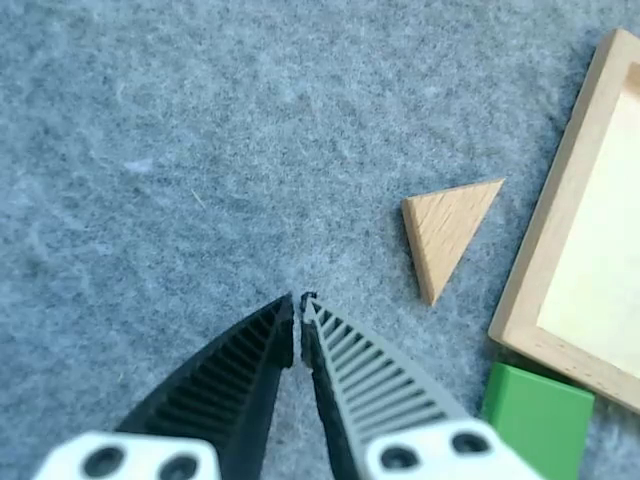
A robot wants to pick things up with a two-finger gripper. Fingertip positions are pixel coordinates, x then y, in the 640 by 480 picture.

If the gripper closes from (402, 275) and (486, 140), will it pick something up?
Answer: No

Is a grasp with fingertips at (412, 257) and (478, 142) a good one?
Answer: No

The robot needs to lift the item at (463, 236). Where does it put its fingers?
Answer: [[373, 301], [522, 174]]

